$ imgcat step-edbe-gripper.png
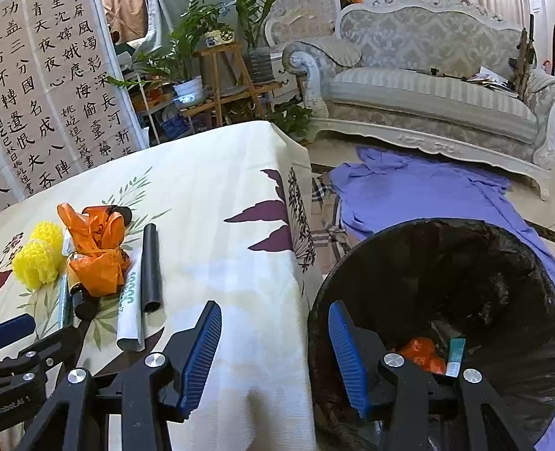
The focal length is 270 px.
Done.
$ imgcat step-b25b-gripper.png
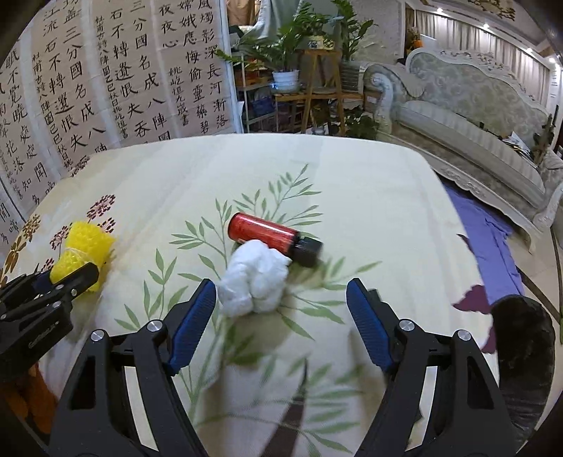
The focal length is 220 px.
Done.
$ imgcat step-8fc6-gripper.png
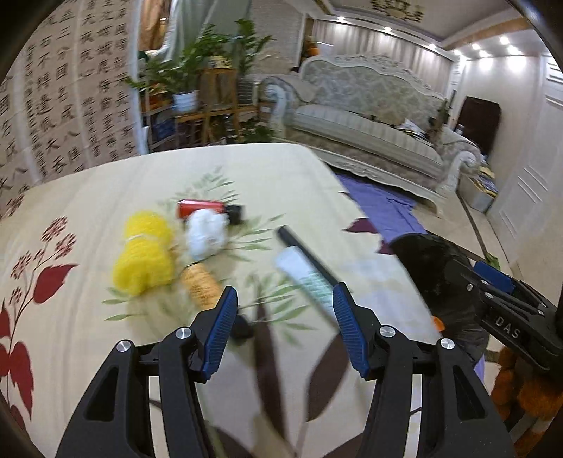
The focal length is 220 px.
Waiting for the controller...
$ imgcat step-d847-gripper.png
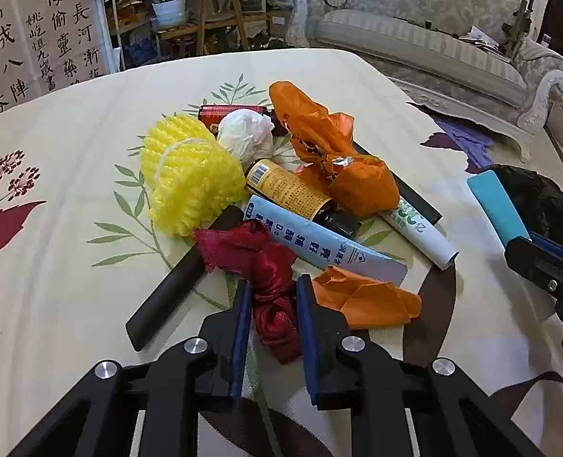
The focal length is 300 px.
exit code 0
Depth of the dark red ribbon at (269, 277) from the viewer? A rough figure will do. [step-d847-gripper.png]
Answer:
120 mm.
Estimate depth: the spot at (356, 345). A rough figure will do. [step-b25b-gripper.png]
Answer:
112 mm.
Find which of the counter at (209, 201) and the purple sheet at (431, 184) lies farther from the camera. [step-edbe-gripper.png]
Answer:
The purple sheet.
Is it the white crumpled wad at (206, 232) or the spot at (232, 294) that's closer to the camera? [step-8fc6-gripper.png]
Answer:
The spot at (232, 294).
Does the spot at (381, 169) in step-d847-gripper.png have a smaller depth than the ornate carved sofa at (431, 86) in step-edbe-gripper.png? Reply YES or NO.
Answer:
YES.
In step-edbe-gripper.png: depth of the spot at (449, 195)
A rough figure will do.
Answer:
1133 mm.
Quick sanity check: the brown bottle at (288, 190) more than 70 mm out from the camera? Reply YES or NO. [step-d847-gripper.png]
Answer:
YES.
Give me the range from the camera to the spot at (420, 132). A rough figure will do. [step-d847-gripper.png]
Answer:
239 mm.
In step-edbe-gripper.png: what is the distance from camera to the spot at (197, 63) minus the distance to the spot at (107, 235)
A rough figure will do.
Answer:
1023 mm.
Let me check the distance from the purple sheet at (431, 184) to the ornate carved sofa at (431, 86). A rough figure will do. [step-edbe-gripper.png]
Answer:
542 mm.
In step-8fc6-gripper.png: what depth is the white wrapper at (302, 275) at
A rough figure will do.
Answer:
178 mm.
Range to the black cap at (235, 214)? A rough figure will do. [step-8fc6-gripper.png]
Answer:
218 mm.
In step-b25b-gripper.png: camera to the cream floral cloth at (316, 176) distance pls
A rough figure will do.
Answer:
234 mm.
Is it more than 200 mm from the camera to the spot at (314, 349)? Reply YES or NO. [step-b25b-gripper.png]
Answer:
NO.
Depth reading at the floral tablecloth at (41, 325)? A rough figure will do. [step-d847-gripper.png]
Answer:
117 mm.
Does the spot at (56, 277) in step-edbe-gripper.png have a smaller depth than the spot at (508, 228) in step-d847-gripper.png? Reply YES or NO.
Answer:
NO.
